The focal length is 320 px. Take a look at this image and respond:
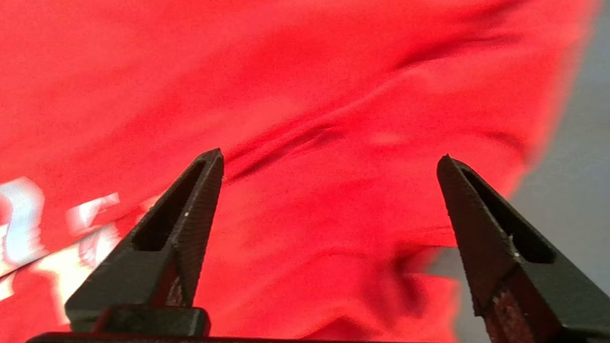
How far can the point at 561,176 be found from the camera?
0.562 feet

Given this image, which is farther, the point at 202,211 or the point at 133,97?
the point at 133,97

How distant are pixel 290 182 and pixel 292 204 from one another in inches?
0.46

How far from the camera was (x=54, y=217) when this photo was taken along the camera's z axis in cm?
17.6

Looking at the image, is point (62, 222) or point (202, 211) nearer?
point (202, 211)

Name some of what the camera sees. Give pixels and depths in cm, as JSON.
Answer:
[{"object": "red cloth", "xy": [332, 140], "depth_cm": 16.6}]

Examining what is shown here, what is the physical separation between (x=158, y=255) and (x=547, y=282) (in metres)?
0.086

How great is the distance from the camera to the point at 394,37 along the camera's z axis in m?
0.160

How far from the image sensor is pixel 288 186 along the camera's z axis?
0.165 metres

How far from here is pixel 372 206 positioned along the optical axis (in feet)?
0.553

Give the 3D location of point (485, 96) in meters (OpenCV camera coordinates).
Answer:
(0.093, -0.039, 0.162)

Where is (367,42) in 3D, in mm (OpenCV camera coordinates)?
(31, -66, 160)

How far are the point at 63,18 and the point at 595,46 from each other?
0.271 meters

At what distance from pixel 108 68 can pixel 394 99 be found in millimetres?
149

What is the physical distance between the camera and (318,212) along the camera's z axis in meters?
0.168

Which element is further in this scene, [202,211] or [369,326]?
[369,326]

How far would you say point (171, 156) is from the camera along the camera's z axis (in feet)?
0.545

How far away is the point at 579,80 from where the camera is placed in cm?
16.3
